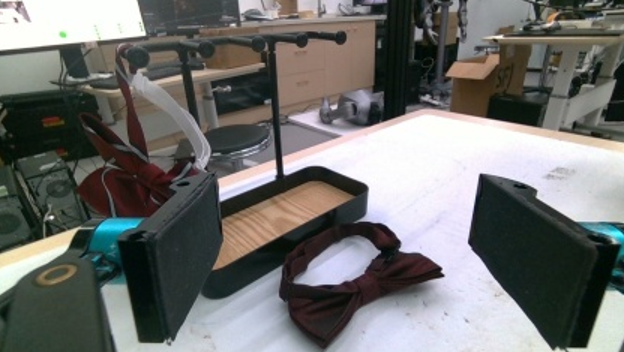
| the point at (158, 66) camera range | 1.60 m |
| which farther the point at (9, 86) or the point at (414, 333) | The point at (9, 86) |
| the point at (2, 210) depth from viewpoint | 1.11 m |
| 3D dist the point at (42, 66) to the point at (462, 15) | 3.80 m |
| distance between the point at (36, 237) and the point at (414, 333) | 1.47 m |
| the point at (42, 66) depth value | 2.31 m |
